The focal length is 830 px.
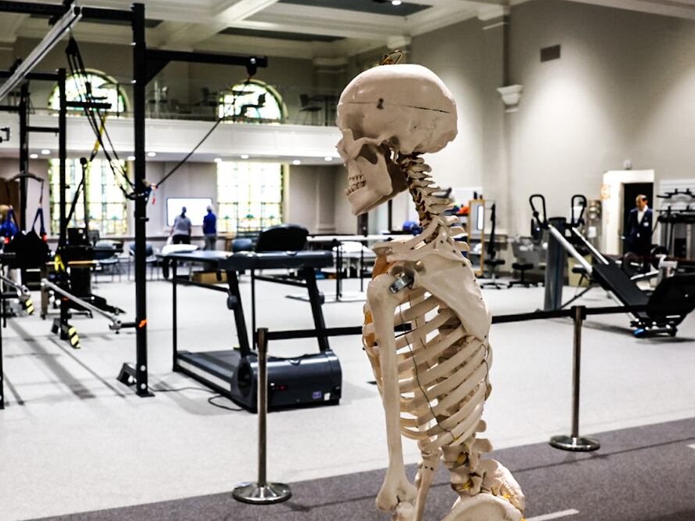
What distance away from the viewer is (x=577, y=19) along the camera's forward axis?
16151 millimetres

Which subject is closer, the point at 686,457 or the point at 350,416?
the point at 686,457

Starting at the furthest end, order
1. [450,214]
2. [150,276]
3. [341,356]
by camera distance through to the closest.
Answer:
[150,276]
[341,356]
[450,214]

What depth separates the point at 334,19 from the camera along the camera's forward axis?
20.0 metres

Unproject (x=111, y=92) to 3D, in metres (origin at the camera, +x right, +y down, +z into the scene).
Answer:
(-6.27, -4.45, 21.81)

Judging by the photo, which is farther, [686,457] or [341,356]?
[341,356]

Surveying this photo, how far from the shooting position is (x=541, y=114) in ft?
56.3

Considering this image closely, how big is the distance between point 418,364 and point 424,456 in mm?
211

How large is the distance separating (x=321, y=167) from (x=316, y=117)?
3298 millimetres

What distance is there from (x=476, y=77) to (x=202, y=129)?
626cm

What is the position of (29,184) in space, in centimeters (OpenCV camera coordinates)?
(-839, -201, 2142)

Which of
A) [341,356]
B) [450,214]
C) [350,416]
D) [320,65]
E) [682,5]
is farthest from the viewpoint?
[320,65]

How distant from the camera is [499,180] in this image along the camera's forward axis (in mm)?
18289

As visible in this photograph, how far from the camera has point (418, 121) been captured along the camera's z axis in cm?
176

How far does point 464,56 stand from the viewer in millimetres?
19200

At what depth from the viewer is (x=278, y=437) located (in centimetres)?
509

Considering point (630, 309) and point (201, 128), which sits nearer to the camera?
point (630, 309)

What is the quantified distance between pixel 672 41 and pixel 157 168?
500 inches

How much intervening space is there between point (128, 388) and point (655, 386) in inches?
164

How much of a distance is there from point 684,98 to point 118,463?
1255 cm

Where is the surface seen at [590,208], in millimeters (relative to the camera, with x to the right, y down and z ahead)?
(4508, -956, 16096)

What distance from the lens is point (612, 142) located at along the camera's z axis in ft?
51.5

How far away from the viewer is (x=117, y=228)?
22061 mm
